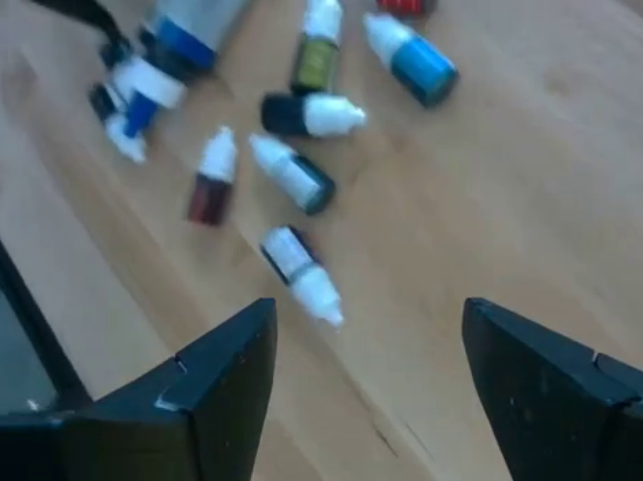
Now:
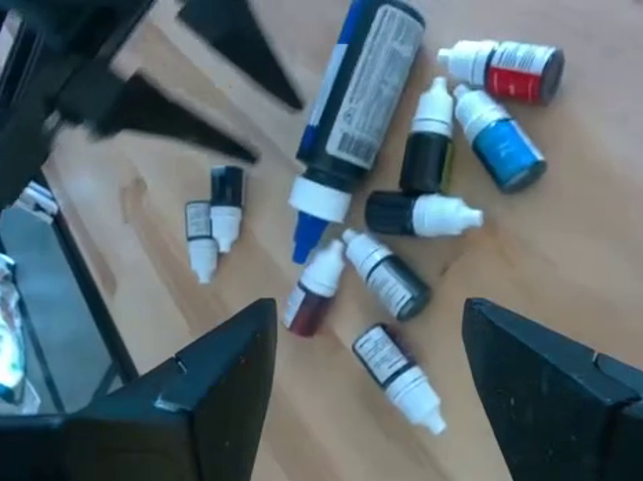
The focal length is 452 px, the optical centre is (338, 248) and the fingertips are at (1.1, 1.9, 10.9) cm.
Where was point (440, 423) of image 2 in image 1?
[338, 316]
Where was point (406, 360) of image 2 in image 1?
[311, 259]
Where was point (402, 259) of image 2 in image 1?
[308, 160]
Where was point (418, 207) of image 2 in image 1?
[310, 108]
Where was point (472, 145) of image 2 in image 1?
[391, 62]
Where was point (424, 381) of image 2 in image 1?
[326, 278]
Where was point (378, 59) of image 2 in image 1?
out of view
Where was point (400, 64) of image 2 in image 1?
out of view
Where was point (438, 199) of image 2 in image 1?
[328, 100]
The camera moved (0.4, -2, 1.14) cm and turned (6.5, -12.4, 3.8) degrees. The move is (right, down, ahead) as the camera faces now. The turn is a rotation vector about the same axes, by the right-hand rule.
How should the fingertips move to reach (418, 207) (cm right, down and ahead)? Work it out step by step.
Same point in image 1: (310, 108)
Lens distortion: small
With the camera's turn undone = (310, 108) rotated by (-6.5, 12.4, -3.8) degrees = (400, 161)
Parallax in y = 161 - 207 = -46 px
Pixels from centre = 161 - 248 = -87 px
Depth = (focal length * move down - pixels from centre * move ahead) / parallax = (452 * (-2) - (-87) * 1.14) / (-46) = (-904 - (-99.18)) / (-46) = -804.82 / (-46) = 17.5 cm
Right of the camera = (x - centre x) * depth / focal length = (418 - 338) * 17.5 / 452 = 3.1 cm
Down from the camera = (y - centre y) * depth / focal length = (207 - 248) * 17.5 / 452 = -1.6 cm
Offset = (right, down, depth) - fingertips = (3.1, -1.6, 17.5) - (1.1, 1.9, 10.9) = (2.0, -3.5, 6.6) cm
If I closed now, would that point be between the fingertips? no
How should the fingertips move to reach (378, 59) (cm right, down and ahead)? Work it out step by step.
Same point in image 1: out of view, so can't triangulate
Estimated depth: about 18.0 cm
Right of the camera = (x - centre x) * depth / focal length = (378 - 338) * 18.0 / 452 = 1.6 cm
Down from the camera = (y - centre y) * depth / focal length = (59 - 248) * 18.0 / 452 = -7.5 cm
Offset = (right, down, depth) - fingertips = (1.6, -7.5, 18.0) - (1.1, 1.9, 10.9) = (0.5, -9.4, 7.1) cm
If I closed now, would that point be between the fingertips? no
